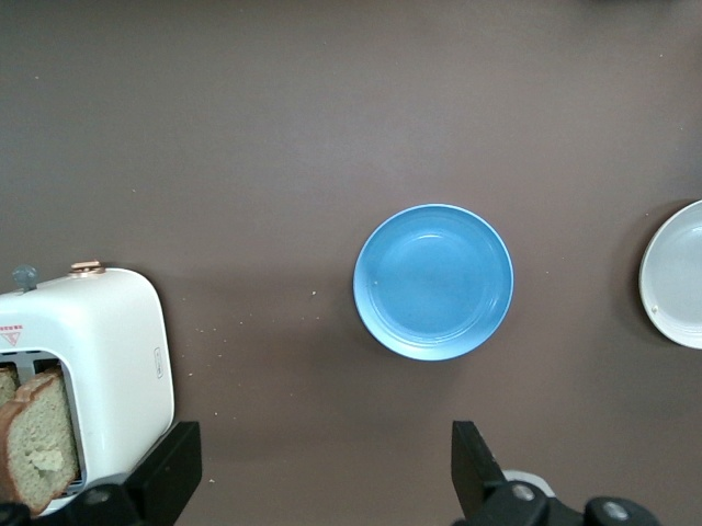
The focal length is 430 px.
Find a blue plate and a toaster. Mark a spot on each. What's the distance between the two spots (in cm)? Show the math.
Blue plate: pixel (434, 274), depth ≈ 54.0 cm
Toaster: pixel (91, 322), depth ≈ 40.2 cm
Difference across the image ≈ 35.5 cm
Depth difference = 54.0 - 40.2 = 13.8 cm
Distance = √(difference across the image² + depth difference²) = √(35.5² + 13.8²) = 38.1 cm
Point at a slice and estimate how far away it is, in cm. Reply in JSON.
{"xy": [37, 444], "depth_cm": 36.4}
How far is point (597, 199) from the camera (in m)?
0.536
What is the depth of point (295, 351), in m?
0.561
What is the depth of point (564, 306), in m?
0.556
